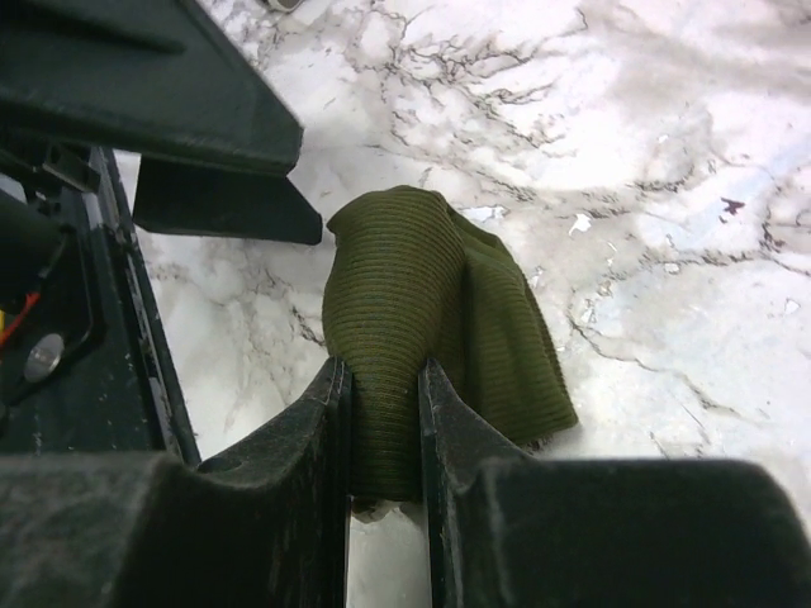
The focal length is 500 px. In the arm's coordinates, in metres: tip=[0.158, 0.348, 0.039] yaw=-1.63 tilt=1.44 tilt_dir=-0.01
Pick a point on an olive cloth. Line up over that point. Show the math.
Olive cloth: pixel (423, 285)
Going straight down, the gripper lands at: (390, 372)
Offset right in the image ≈ 0.019 m
Offset up in the image ≈ 0.015 m
Image right, in the arm's axes = (cos(yaw), sin(yaw)) = (cos(-1.63), sin(-1.63)) = (-0.059, -0.998)
Image up, in the arm's axes = (-sin(yaw), cos(yaw)) = (0.998, -0.059)
Move = offset right * image right + offset up * image up = 0.019 * (-0.059, -0.998) + 0.015 * (0.998, -0.059) = (0.014, -0.020) m
Goal = tip + move = (0.158, 0.348) + (0.014, -0.020) = (0.172, 0.328) m
Length of the move = sqrt(0.014^2 + (-0.020)^2) = 0.024 m
Lined up before the move (within 0.02 m)? 0.024 >= 0.02, so no
